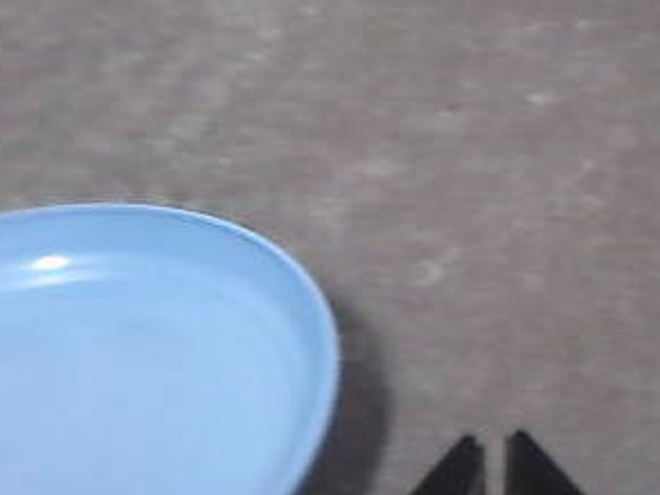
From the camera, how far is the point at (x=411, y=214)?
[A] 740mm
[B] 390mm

B

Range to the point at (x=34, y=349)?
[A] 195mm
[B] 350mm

B

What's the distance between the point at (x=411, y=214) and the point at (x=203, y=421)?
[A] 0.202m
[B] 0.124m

B

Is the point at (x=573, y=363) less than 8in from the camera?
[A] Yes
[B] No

B

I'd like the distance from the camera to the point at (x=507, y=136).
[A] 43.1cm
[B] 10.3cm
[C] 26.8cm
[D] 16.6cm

A

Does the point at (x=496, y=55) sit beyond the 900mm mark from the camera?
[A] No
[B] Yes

A

